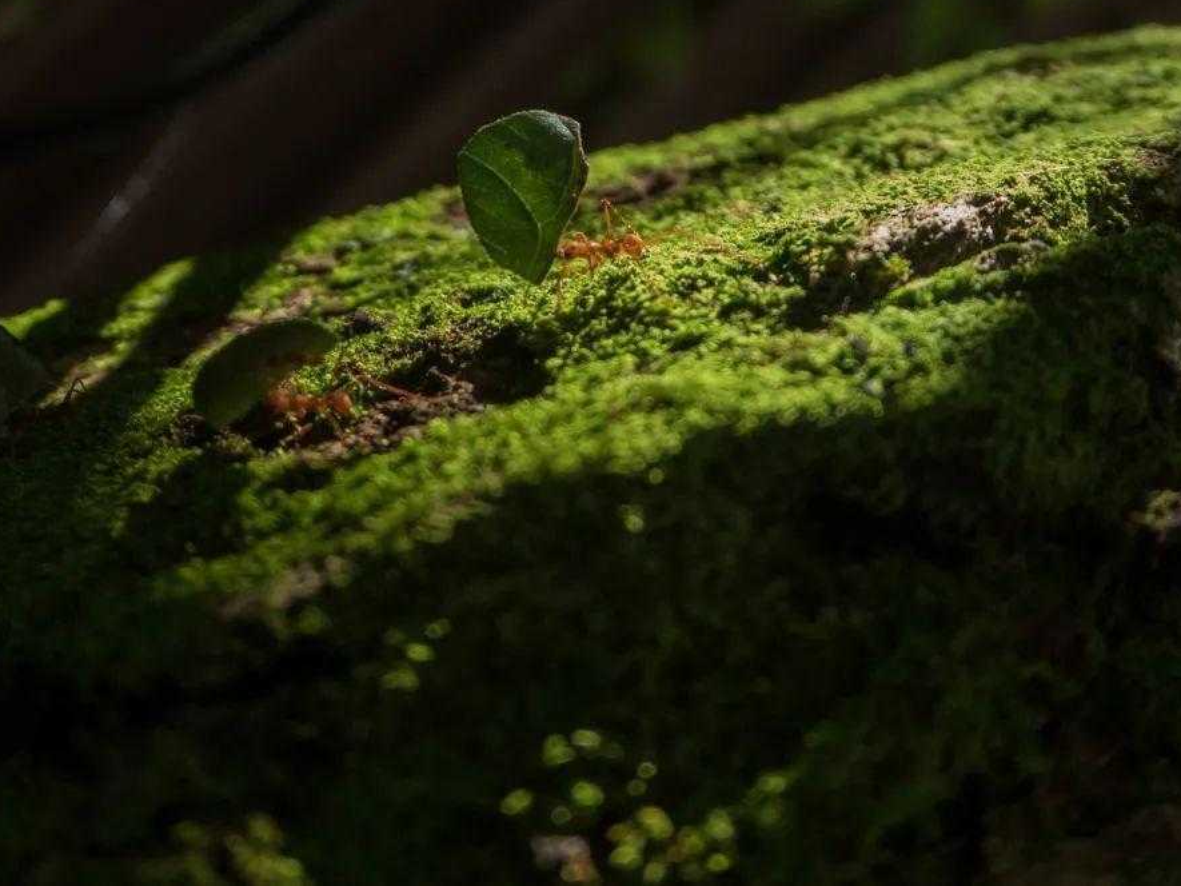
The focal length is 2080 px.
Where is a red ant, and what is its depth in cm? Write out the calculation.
Location: (320, 402)
Edges: (266, 407), (418, 395)
Size in the image = √((418 - 266)² + (407 - 395)²) = 152 px
Physical size ≈ 1.4 cm
Distance from the camera = focal length · physical size / size in the image = 2080 · 1.4 / 152 = 19.2 cm
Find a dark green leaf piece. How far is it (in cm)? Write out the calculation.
Location: (523, 187)
Edges: (515, 272), (531, 110)
Size in the image = √((531 - 515)² + (272 - 110)²) = 163 px
Physical size ≈ 1.4 cm
Distance from the camera = focal length · physical size / size in the image = 2080 · 1.4 / 163 = 17.9 cm
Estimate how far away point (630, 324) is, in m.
0.186
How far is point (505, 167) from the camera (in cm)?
18.2
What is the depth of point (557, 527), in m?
0.162
